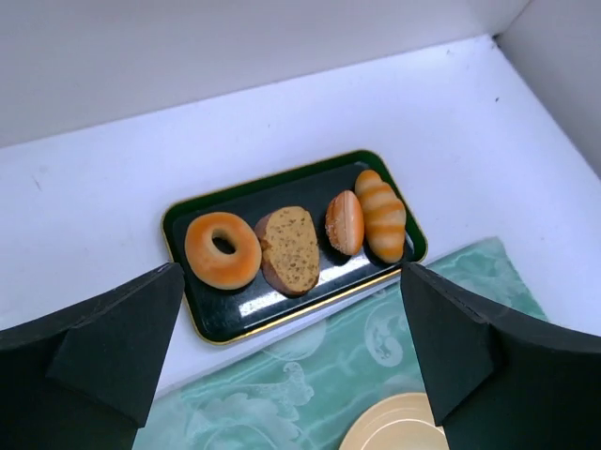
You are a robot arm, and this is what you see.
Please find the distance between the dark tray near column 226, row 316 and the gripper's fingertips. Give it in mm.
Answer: 302 mm
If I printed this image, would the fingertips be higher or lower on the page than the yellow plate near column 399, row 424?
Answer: Higher
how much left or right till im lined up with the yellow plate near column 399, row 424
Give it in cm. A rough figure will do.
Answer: Right: 11 cm
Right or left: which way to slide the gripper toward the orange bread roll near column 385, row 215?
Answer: Right
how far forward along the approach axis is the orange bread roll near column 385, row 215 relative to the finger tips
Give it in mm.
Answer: 231 mm
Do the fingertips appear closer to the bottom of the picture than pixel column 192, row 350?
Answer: No
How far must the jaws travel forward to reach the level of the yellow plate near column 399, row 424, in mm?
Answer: 6 mm
